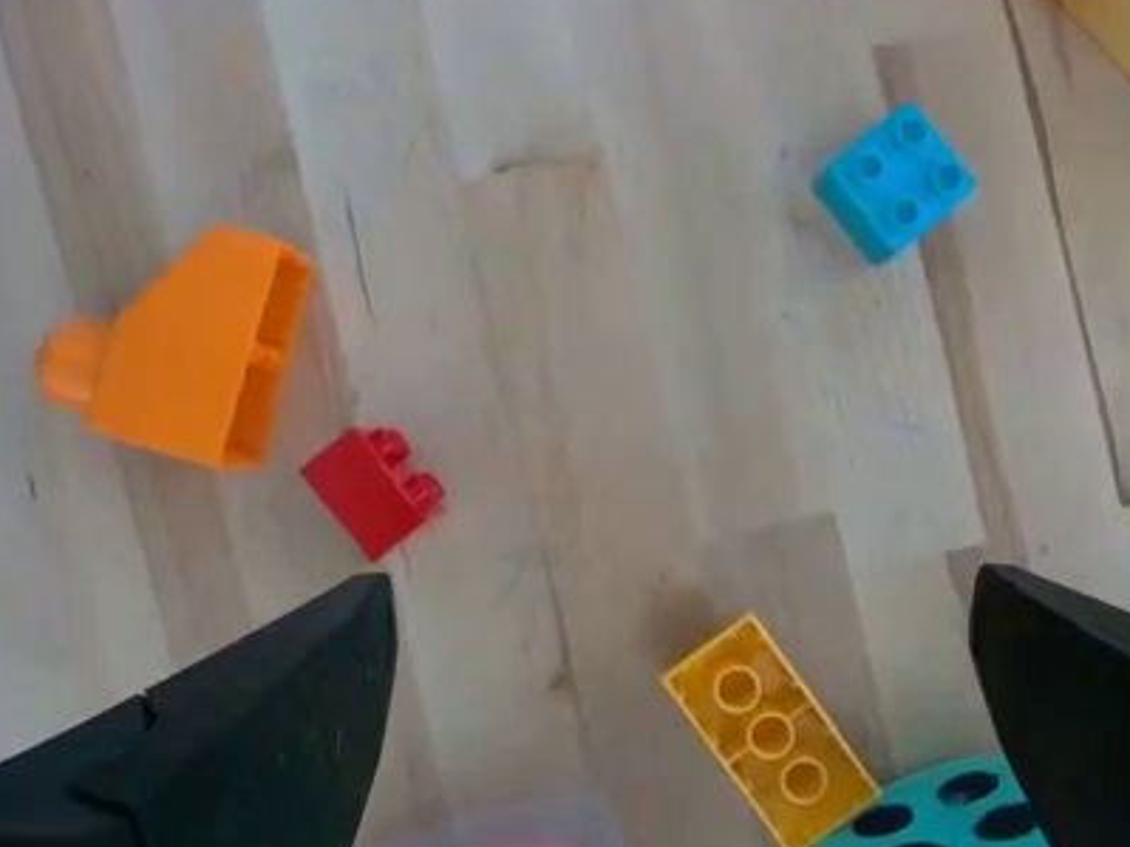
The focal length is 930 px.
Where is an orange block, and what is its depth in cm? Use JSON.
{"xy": [740, 692], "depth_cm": 26.2}
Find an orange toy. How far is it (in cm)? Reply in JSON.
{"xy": [165, 375], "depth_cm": 24.3}
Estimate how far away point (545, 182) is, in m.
0.28
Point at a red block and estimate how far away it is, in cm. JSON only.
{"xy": [380, 499], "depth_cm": 24.5}
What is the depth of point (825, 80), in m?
0.28
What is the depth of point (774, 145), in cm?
28.1
